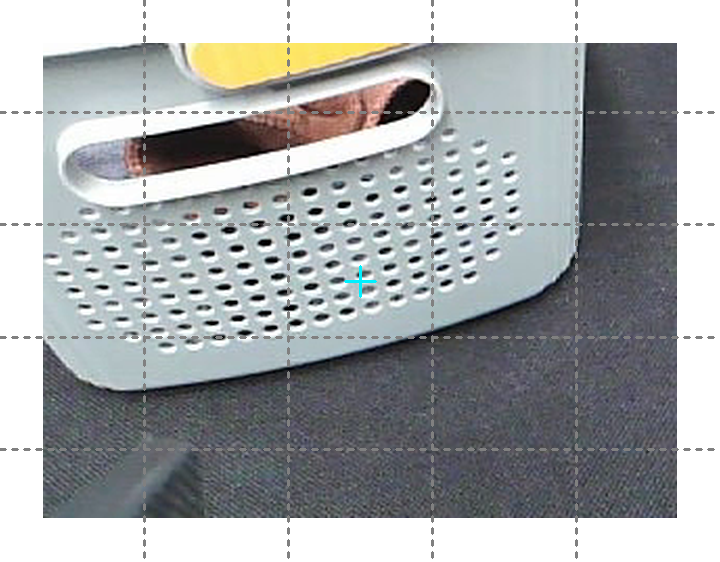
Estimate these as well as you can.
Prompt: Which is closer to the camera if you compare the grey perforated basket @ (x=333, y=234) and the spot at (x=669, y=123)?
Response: The grey perforated basket @ (x=333, y=234)

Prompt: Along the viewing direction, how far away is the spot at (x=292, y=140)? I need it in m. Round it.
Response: 0.39 meters

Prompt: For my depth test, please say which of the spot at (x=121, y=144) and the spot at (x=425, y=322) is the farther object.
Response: The spot at (x=425, y=322)

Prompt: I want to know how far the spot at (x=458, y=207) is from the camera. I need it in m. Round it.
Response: 0.38 meters

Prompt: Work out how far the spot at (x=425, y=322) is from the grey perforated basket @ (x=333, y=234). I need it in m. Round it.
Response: 0.07 meters

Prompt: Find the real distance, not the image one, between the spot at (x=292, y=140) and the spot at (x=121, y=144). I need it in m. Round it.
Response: 0.06 meters

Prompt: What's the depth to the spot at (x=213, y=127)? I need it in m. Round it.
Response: 0.38 meters

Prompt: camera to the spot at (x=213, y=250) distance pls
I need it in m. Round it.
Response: 0.38 meters

